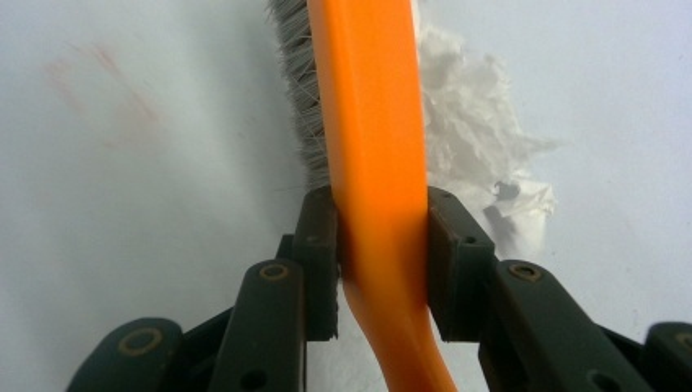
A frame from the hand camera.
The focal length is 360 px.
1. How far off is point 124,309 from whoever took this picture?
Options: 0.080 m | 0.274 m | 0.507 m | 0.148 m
0.148 m
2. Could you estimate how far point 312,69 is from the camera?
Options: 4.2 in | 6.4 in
4.2 in
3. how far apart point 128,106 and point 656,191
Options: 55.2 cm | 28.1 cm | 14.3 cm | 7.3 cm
28.1 cm
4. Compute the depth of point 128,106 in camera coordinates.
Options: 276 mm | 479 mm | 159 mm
159 mm
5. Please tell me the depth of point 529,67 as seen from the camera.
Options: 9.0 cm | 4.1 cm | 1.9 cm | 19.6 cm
19.6 cm
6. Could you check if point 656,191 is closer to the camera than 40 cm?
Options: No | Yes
Yes
